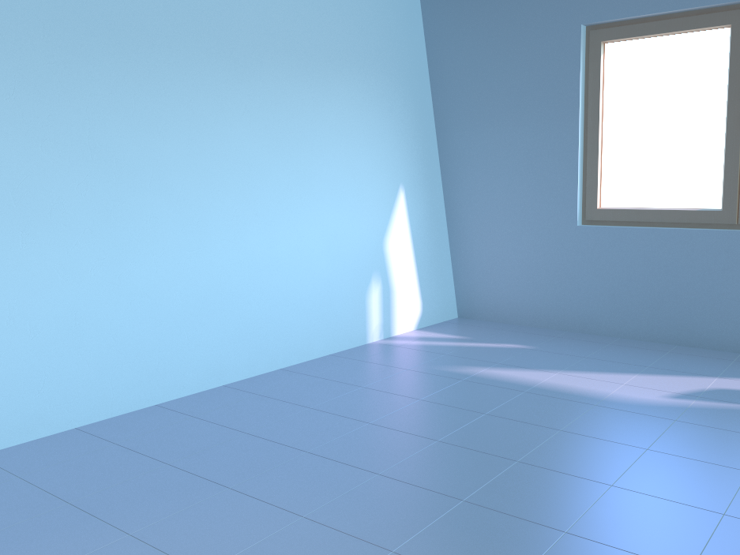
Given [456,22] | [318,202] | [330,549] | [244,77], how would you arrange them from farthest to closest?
[456,22] → [318,202] → [244,77] → [330,549]

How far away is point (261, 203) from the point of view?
3771 mm

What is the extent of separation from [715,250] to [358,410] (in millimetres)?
2351

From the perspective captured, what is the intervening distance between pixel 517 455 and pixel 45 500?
5.51 feet

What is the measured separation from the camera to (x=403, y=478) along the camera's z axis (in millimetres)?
2486

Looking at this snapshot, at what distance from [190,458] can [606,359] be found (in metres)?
2.40

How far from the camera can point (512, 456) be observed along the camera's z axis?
2646 mm

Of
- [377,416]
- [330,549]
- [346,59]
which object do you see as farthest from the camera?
[346,59]

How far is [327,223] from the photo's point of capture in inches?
164

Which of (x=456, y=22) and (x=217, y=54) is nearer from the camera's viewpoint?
(x=217, y=54)

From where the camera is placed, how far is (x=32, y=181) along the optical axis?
2.85 metres

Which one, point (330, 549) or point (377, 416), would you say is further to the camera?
point (377, 416)

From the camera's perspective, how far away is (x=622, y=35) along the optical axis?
4265 millimetres

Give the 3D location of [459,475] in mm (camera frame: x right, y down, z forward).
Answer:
(318, 706, 2494)

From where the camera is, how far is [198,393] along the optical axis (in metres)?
3.52

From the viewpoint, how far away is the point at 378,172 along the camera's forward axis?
457 cm

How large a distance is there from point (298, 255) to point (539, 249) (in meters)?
1.74

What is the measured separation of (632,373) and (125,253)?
8.56 ft

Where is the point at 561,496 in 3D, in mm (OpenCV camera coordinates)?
(632, 726, 2309)

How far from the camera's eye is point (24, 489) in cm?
247

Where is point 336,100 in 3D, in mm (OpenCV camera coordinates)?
(-208, -1084, 4286)

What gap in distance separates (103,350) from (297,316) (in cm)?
116
